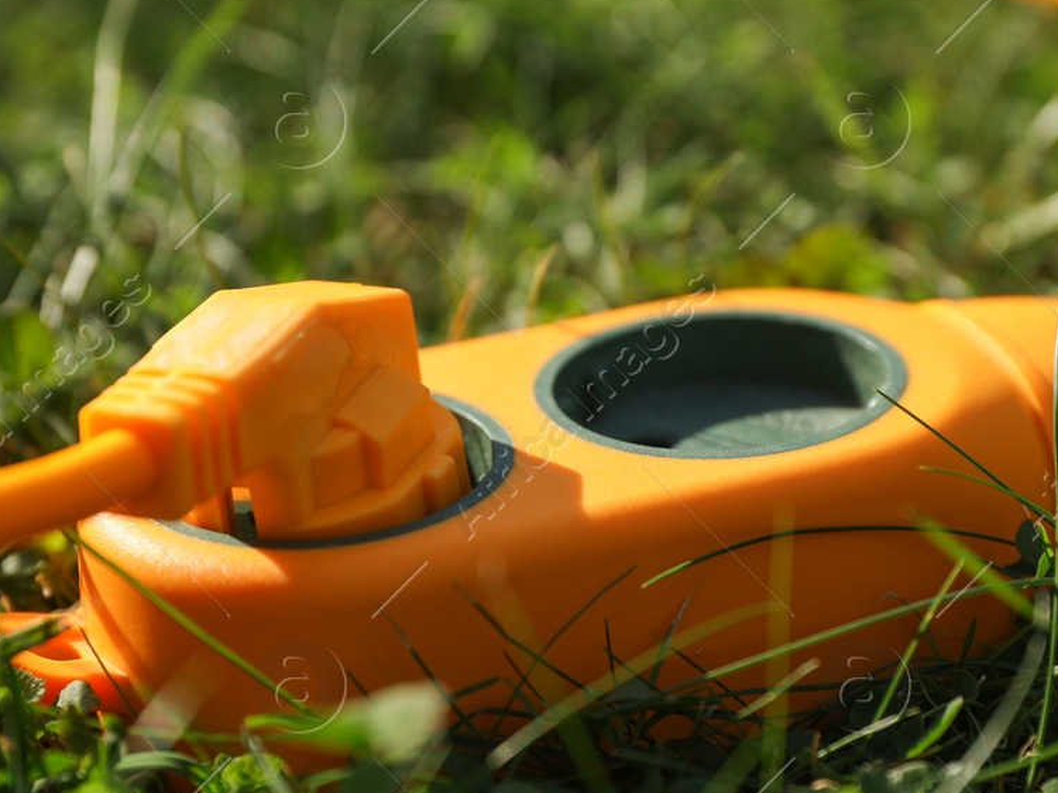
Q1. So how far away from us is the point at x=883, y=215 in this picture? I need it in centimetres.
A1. About 54.5 cm.

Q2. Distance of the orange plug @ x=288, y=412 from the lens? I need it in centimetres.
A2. Approximately 35.4 cm.

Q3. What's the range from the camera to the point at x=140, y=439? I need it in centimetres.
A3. I'd estimate 34.5 cm.

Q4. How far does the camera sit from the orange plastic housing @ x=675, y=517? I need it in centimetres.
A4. Roughly 36.8 cm from the viewpoint.

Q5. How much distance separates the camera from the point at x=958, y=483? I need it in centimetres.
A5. The camera is 38.5 cm from the point at x=958, y=483.

